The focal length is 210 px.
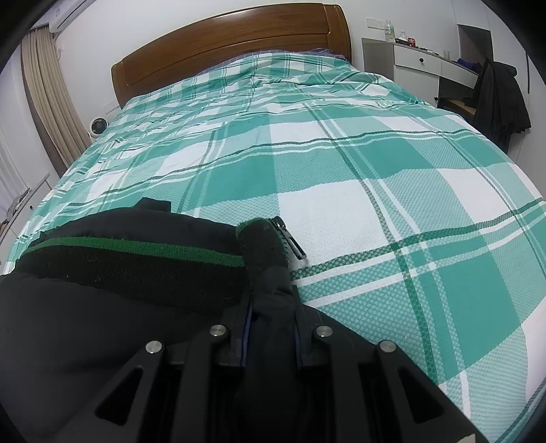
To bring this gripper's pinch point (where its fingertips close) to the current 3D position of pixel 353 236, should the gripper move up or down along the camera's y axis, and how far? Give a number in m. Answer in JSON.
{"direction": "up", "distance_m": 0.036}

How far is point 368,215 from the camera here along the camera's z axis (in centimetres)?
15.1

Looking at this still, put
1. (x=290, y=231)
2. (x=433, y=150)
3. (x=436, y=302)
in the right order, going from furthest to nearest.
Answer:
(x=433, y=150) → (x=290, y=231) → (x=436, y=302)

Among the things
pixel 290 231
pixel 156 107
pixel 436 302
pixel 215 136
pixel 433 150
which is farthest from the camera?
pixel 156 107

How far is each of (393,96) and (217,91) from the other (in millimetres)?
767

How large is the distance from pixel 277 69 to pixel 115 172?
905 millimetres

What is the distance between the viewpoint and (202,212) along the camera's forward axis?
0.189 metres

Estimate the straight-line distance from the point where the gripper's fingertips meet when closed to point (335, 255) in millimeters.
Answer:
49

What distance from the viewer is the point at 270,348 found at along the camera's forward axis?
2.93 inches

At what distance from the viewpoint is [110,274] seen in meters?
0.103

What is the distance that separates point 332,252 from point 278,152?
0.154 meters

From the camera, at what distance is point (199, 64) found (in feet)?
3.350

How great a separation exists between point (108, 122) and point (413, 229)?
222.3cm

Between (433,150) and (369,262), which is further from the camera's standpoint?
(433,150)

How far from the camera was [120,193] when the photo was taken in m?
0.260

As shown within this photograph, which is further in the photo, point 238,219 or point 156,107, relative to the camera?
point 156,107

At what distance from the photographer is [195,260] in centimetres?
11.6

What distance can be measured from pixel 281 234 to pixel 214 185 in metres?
0.112

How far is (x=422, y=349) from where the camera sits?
0.261 ft

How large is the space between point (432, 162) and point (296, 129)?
7.65 inches

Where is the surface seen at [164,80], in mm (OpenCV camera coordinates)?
(-748, -1108, 1067)

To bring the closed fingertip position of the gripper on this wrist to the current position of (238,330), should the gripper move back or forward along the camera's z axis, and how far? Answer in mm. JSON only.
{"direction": "back", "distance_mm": 51}

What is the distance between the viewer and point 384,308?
103 millimetres

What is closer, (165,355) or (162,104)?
(165,355)

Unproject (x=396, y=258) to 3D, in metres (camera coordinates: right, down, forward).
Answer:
(0.085, 0.015, 0.122)

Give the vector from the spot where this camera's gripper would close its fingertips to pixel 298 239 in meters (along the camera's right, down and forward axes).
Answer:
(0.019, -0.033, 0.020)

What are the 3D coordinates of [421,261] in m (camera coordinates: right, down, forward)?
(0.103, 0.018, 0.115)
